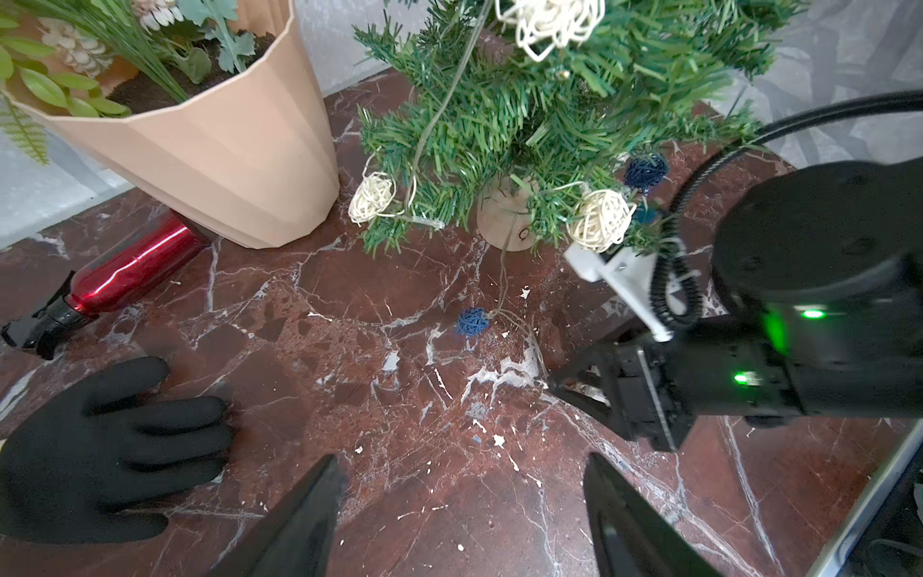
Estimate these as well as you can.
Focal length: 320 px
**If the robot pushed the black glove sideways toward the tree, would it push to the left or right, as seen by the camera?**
right

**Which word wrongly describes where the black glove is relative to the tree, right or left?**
right

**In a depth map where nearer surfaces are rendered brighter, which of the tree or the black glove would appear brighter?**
the tree

